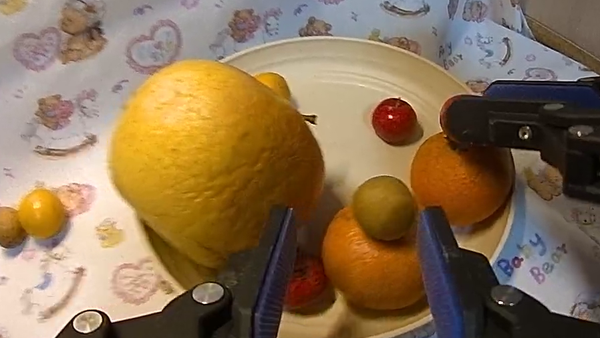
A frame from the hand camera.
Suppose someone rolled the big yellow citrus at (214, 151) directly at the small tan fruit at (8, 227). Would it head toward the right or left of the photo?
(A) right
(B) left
B
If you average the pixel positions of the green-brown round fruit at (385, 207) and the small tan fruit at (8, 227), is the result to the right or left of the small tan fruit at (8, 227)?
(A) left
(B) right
B
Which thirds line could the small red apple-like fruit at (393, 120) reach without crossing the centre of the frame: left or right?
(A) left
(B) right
B
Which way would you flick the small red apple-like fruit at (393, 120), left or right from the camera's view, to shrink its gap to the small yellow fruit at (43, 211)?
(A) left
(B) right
A
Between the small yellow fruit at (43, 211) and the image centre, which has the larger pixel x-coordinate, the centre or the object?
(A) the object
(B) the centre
B
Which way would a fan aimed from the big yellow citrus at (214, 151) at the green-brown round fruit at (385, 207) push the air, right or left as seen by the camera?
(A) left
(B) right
B
